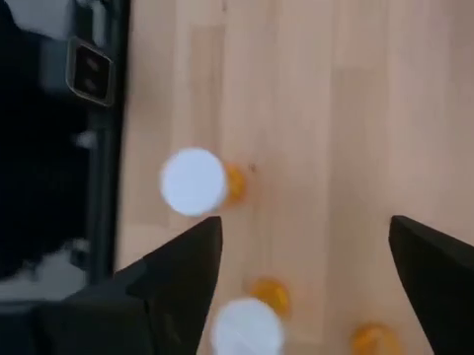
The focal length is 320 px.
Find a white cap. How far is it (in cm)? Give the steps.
Location: (195, 190)
Endpoints: (194, 148), (194, 215)
Size in pixels = 215 - 148 = 67 px
True size ~ 4.4 cm
Depth = focal length * true size / size in pixels = 320 * 4.4 / 67 = 21.0 cm
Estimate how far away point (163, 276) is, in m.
0.065
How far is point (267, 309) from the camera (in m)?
0.196
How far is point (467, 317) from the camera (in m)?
0.070
